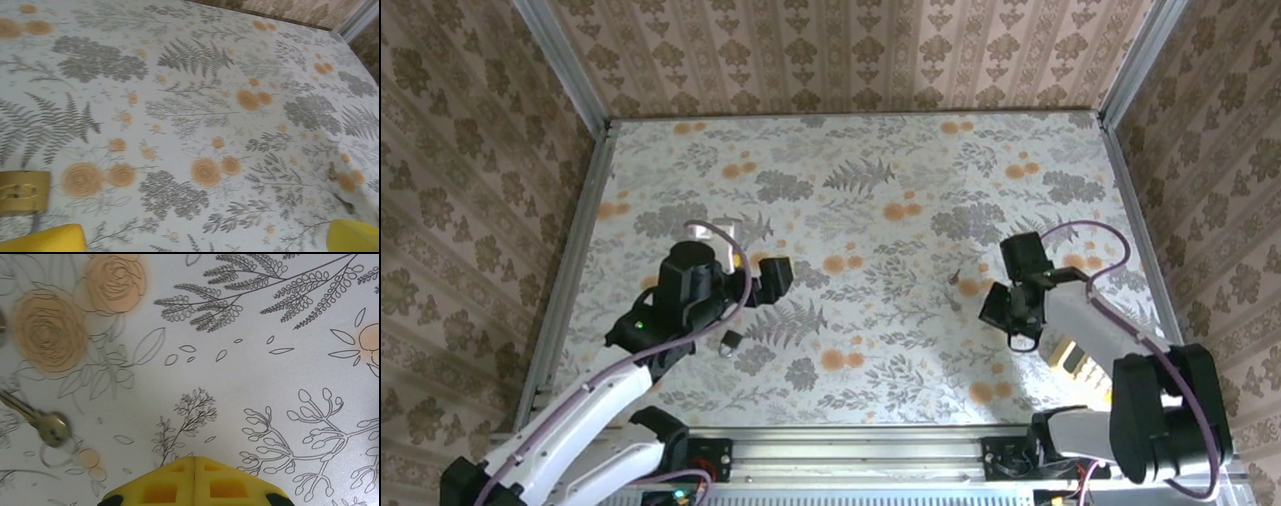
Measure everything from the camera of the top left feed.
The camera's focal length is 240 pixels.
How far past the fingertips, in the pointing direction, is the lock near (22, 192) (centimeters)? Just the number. 10.8
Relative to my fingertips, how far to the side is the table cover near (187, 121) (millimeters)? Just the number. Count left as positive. +23
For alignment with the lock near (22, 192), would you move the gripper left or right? left
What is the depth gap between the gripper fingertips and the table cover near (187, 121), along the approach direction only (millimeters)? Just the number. 264
